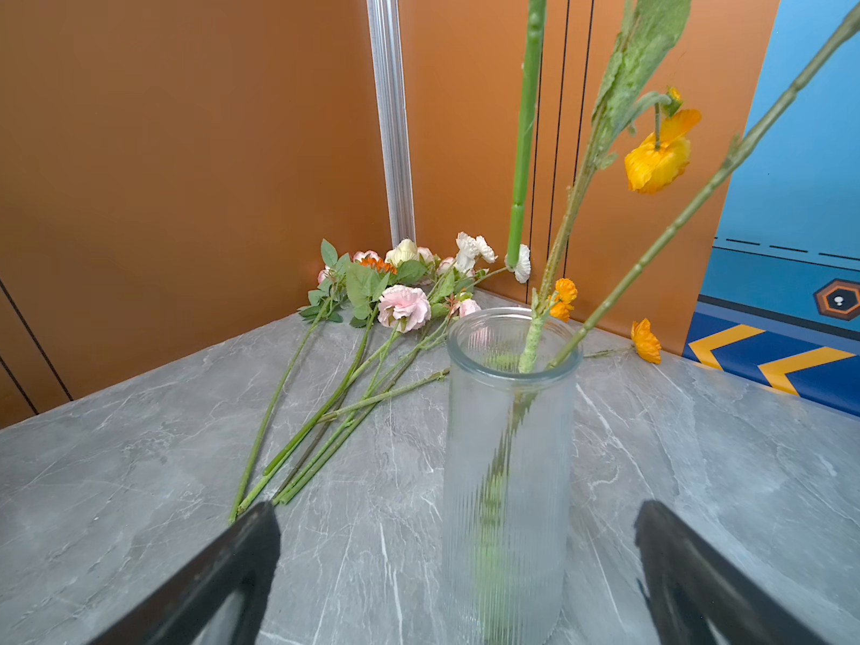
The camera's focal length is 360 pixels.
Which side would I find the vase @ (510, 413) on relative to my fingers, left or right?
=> Should be right.
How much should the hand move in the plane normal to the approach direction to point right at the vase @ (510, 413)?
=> Move 2.6 centimeters right and 2.5 centimeters down.
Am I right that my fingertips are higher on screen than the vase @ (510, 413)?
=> No.
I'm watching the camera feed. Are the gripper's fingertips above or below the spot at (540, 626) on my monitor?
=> In the camera image, the gripper's fingertips are above the spot at (540, 626).
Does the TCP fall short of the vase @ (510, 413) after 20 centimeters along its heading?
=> no
